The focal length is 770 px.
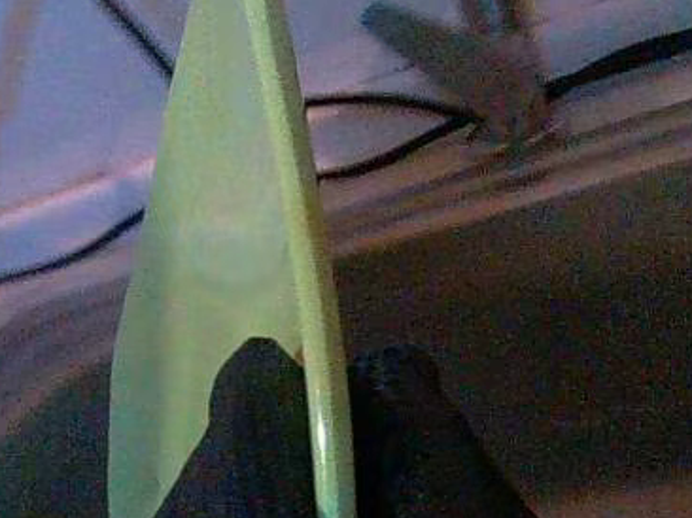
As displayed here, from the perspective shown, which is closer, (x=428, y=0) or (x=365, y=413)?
(x=365, y=413)

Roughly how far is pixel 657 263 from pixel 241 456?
28.2cm

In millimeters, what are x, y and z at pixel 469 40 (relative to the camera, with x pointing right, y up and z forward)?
(47, 83, 304)

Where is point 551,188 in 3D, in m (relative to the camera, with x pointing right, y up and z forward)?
(0.081, 0.028, 0.315)

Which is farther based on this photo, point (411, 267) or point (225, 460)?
point (411, 267)

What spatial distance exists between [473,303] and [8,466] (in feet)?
0.653

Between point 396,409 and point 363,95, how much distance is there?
1.032 feet

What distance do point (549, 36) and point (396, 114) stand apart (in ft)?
0.263

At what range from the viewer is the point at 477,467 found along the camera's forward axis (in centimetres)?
6.8

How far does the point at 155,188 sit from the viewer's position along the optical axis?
0.185 metres

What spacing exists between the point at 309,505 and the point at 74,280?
35.4 centimetres

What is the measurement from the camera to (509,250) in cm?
31.6

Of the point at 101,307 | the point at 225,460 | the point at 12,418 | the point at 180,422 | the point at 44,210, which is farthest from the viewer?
the point at 44,210

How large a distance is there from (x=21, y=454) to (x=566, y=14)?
313 mm

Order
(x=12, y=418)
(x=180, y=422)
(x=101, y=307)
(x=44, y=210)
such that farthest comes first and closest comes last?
(x=44, y=210)
(x=101, y=307)
(x=12, y=418)
(x=180, y=422)

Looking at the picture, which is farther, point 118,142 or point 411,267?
point 118,142

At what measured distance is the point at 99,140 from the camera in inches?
15.65

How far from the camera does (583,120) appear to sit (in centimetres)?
35.3

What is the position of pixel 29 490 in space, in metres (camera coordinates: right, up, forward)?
(-0.123, -0.089, 0.276)

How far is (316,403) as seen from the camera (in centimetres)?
6.9

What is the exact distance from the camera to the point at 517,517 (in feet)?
0.211

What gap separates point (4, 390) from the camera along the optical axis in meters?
0.309

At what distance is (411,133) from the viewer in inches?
14.94
